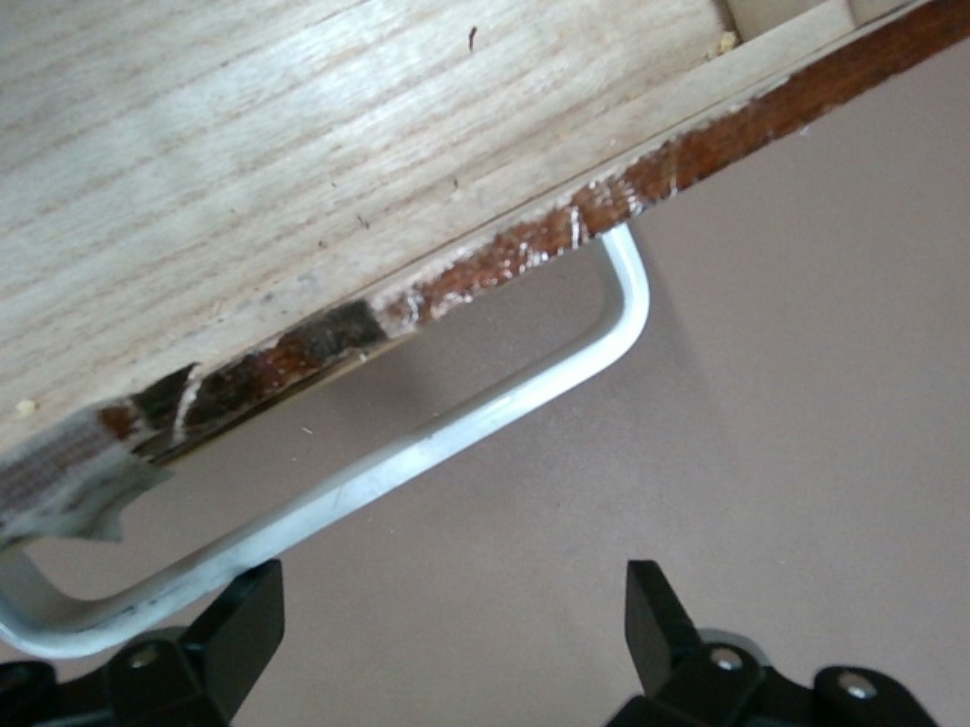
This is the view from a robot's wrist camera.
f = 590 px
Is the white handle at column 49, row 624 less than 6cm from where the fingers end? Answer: no
